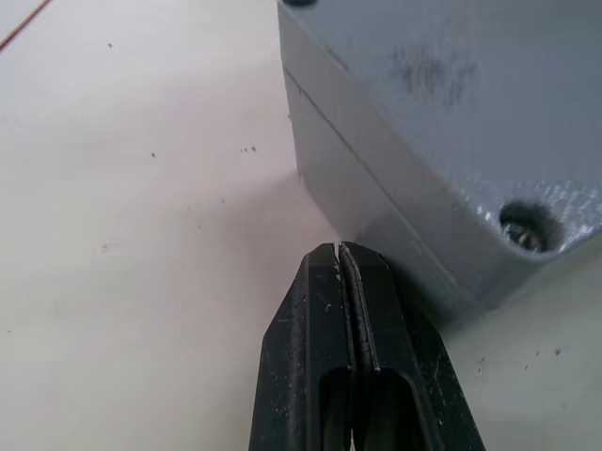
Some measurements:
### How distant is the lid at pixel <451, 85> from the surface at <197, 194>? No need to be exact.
~8 cm

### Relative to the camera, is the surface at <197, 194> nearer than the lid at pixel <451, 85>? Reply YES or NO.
NO

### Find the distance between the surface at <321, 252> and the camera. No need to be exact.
~9 cm

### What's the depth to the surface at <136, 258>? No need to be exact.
~11 cm

